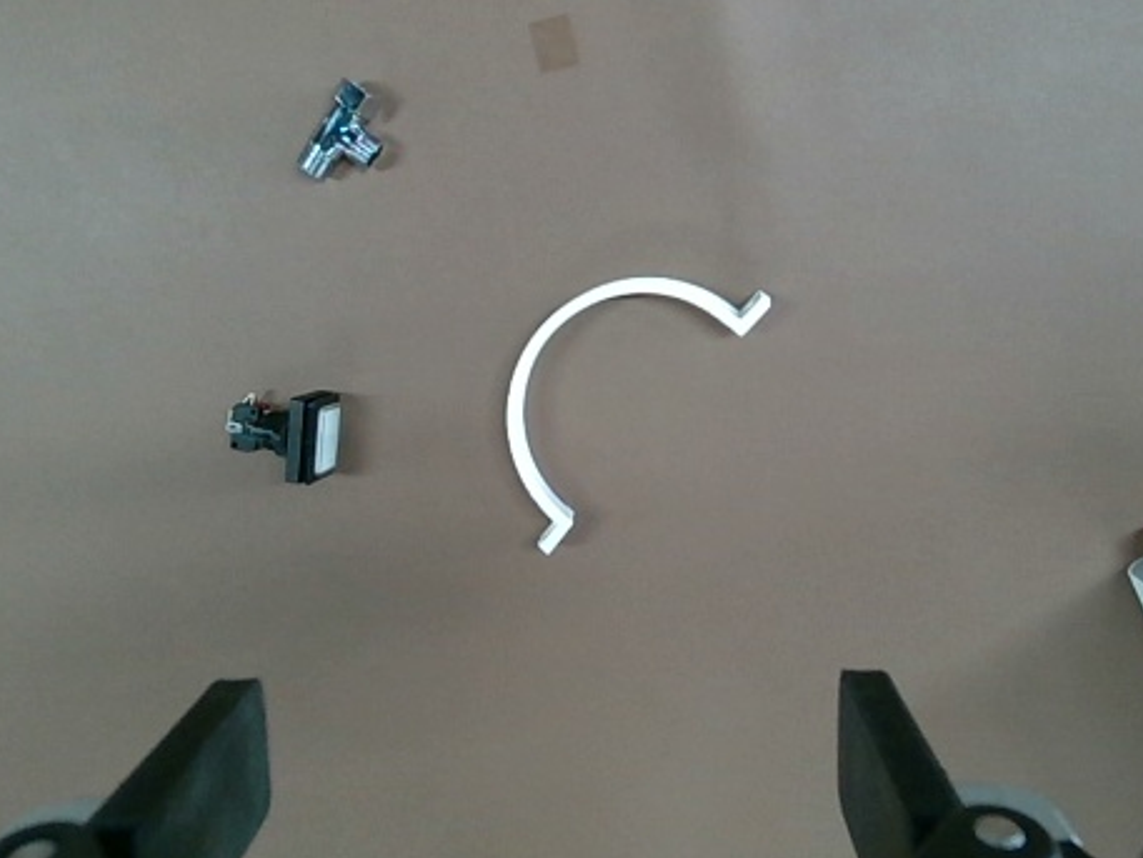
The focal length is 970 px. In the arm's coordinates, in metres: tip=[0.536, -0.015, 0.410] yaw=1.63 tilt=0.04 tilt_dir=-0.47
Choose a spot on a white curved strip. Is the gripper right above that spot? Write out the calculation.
White curved strip: at (741, 318)
Where the gripper would land: (614, 349)
Offset right in the image ≈ 0.073 m
Offset up in the image ≈ 0.018 m
Image right, in the arm's axes = (cos(yaw), sin(yaw)) = (cos(1.63), sin(1.63)) = (-0.059, 0.998)
Image up, in the arm's axes = (-sin(yaw), cos(yaw)) = (-0.998, -0.059)
Move = offset right × image right + offset up × image up = 0.073 × (-0.059, 0.998) + 0.018 × (-0.998, -0.059) = (-0.022, 0.072) m
Goal = tip + move = (0.536, -0.015) + (-0.022, 0.072) = (0.514, 0.057) m
Distance to move = √((-0.022)² + 0.072²) = 0.075 m
Lined up (within 0.02 m)? 0.075 ≥ 0.02, so no
